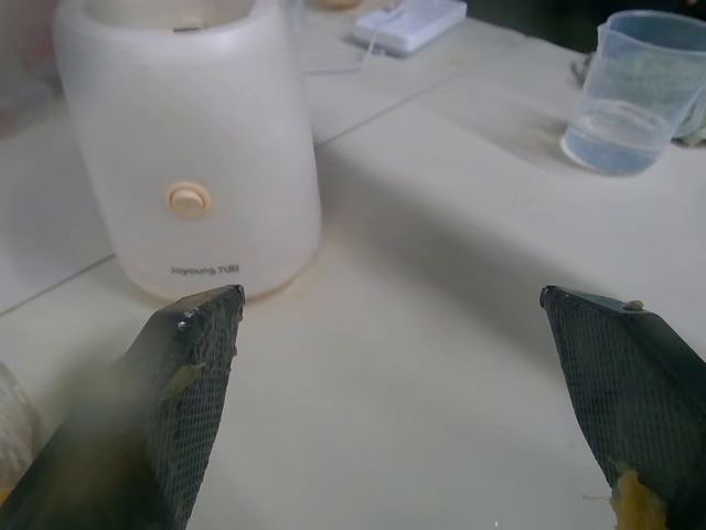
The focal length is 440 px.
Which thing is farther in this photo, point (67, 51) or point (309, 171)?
point (309, 171)

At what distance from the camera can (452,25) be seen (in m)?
0.597

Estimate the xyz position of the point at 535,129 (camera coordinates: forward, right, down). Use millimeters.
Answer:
(425, 184, -133)

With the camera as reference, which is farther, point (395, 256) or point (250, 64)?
point (395, 256)

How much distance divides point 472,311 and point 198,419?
0.709 feet

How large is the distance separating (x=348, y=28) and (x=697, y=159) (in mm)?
442

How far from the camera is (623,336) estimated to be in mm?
70

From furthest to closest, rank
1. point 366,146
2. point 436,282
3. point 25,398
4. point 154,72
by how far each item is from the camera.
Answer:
point 366,146, point 436,282, point 25,398, point 154,72

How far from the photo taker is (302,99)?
23.1 cm

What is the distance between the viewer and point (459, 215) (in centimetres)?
32.6

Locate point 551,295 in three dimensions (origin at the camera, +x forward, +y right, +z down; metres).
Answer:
(0.095, 0.045, 0.007)

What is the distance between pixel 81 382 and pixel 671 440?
254mm

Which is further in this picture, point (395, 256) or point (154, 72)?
point (395, 256)

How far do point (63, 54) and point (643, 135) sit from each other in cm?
41.1

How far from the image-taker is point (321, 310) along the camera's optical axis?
10.23 inches

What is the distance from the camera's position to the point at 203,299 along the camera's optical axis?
0.084 m

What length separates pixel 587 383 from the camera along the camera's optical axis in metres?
0.081

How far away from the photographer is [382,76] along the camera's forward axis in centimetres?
48.9

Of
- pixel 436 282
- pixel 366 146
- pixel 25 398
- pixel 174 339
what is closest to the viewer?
pixel 174 339

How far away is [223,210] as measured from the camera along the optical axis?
218mm

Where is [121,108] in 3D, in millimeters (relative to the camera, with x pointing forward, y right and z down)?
(183, -97, -66)

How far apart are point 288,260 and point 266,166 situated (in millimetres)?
67

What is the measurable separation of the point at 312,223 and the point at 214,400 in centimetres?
20.3
